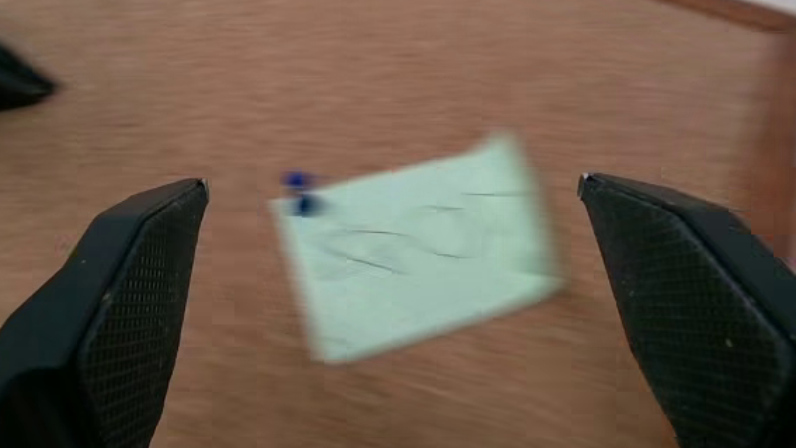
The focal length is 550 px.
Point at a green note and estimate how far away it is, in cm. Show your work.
Pixel: (413, 253)
Endpoints: (297, 285), (542, 215)
Size in the image = sqrt((542 - 297)^2 + (285 - 215)^2) = 255 px
Physical size: about 7.3 cm
Distance from the camera = focal length * physical size / size in the image = 550 * 7.3 / 255 = 15.7 cm
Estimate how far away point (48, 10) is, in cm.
22.9
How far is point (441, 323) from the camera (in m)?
0.14
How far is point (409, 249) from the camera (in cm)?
15.1
